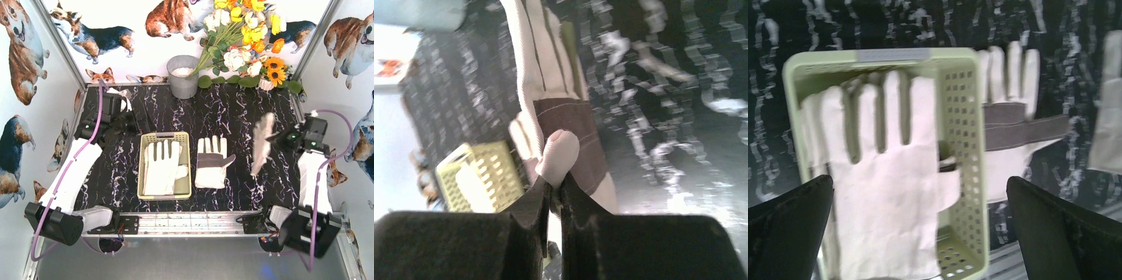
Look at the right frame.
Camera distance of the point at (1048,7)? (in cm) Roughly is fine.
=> It's 50 cm away.
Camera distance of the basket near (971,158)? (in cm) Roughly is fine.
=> It's 37 cm away.
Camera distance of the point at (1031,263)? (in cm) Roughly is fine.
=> It's 12 cm away.
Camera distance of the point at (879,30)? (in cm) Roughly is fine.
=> It's 36 cm away.
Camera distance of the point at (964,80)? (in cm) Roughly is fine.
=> It's 36 cm away.
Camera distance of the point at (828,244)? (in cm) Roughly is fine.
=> It's 32 cm away.
